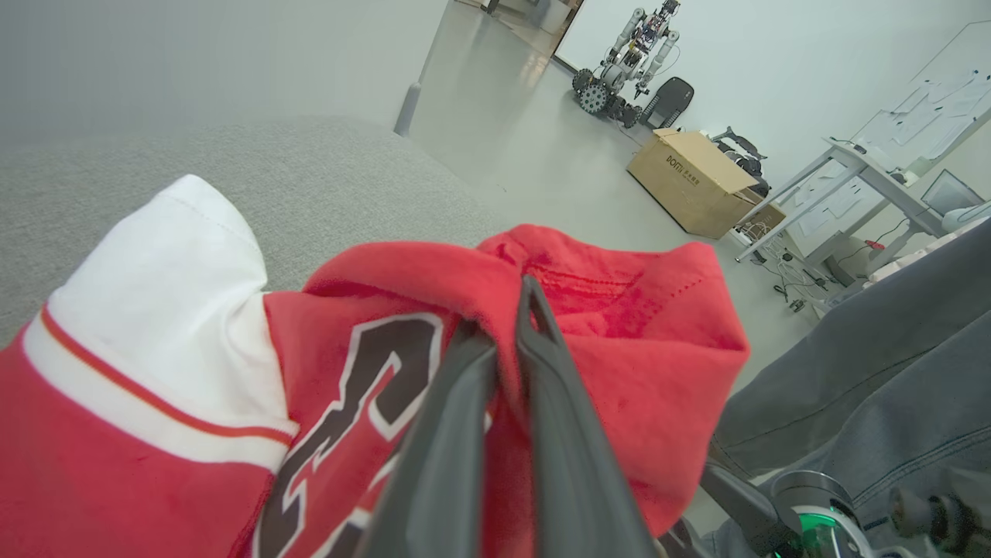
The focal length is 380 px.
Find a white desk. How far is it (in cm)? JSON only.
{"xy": [848, 156], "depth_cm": 186.5}
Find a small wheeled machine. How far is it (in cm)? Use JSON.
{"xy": [619, 70], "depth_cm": 298.5}
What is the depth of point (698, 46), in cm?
322.6
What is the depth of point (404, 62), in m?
0.91
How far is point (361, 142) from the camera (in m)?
0.44
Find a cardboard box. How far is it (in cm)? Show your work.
Location: (693, 182)
Edges: (646, 141), (738, 221)
Span in the image = √((738 − 646)² + (221 − 141)²) = 122 px
True span ≈ 66.7 cm
Depth = focal length × true span / span in the image = 380 × 66.7 / 122 = 207.8 cm
